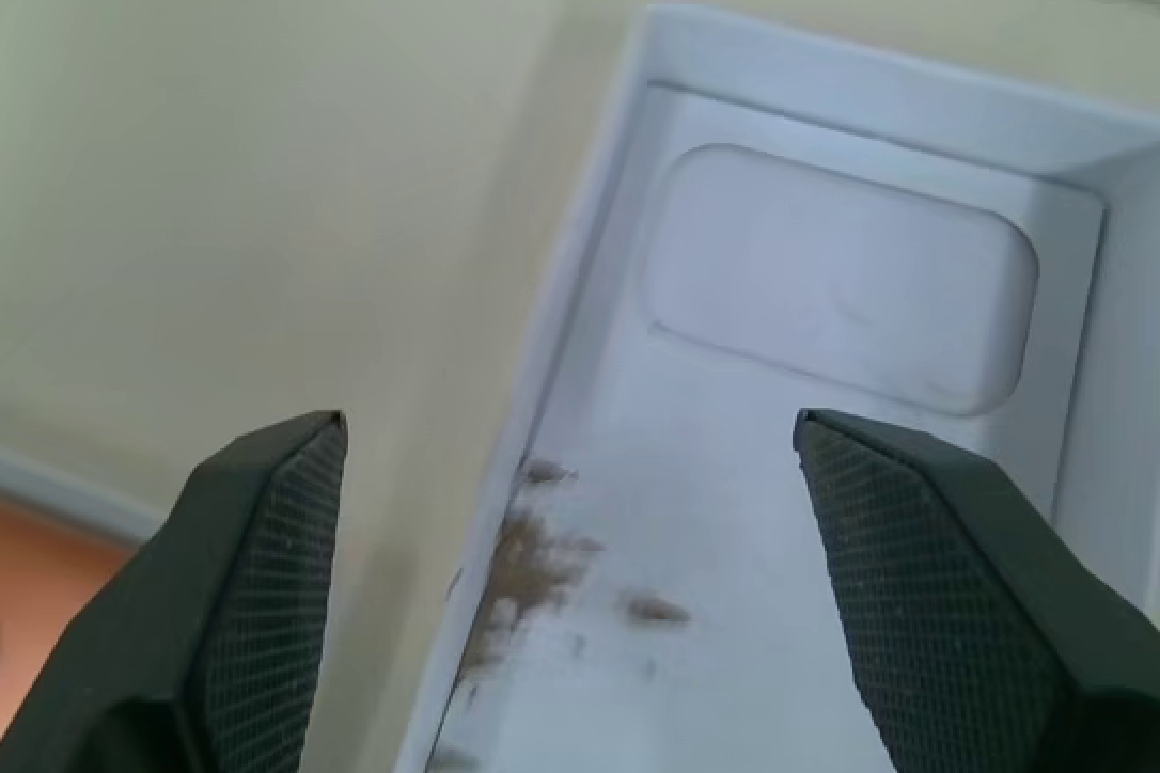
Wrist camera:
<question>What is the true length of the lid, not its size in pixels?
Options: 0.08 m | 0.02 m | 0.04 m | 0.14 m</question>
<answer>0.08 m</answer>
